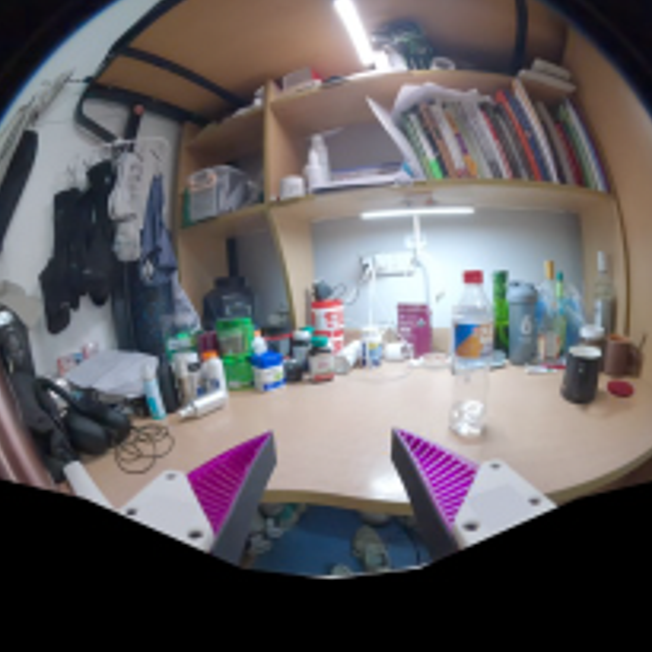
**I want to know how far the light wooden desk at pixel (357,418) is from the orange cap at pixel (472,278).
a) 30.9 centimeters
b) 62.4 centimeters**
a) 30.9 centimeters

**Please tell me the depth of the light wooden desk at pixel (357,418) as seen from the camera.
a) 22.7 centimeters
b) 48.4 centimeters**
b) 48.4 centimeters

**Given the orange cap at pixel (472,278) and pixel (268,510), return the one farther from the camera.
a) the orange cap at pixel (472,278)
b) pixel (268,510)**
b) pixel (268,510)

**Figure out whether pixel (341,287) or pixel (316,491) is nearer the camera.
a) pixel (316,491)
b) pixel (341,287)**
a) pixel (316,491)

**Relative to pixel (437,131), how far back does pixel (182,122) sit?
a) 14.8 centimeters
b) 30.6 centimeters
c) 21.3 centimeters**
c) 21.3 centimeters

